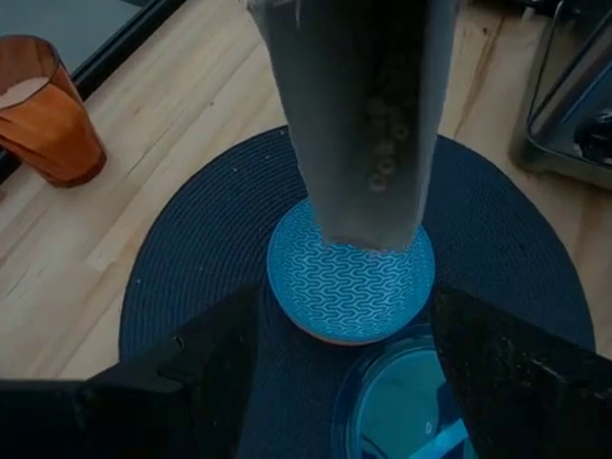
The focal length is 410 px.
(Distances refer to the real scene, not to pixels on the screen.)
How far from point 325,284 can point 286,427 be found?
10.8 cm

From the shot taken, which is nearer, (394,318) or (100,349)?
(394,318)

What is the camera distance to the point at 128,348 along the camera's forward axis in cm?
32.5

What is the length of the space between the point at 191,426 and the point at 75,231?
1.234ft

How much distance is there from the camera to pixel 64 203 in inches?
15.64

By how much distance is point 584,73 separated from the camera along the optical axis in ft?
1.012

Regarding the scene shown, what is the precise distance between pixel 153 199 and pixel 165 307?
11.2 centimetres

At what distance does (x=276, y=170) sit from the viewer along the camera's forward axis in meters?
0.405

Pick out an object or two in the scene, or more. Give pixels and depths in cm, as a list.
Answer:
- bowl (351,277): 28.7 cm
- mat (200,276): 35.4 cm

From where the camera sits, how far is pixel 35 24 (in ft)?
6.033

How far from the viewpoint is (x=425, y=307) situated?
328 millimetres

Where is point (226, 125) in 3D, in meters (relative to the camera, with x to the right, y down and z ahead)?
(-0.084, -0.110, 0.439)

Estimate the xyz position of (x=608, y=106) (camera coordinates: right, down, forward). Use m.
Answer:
(0.234, -0.095, 0.312)

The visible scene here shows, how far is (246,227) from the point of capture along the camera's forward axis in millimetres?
375

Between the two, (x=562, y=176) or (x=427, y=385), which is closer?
(x=427, y=385)

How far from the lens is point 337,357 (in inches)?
12.42

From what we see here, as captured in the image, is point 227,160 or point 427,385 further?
point 227,160

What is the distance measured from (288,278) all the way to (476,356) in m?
0.214
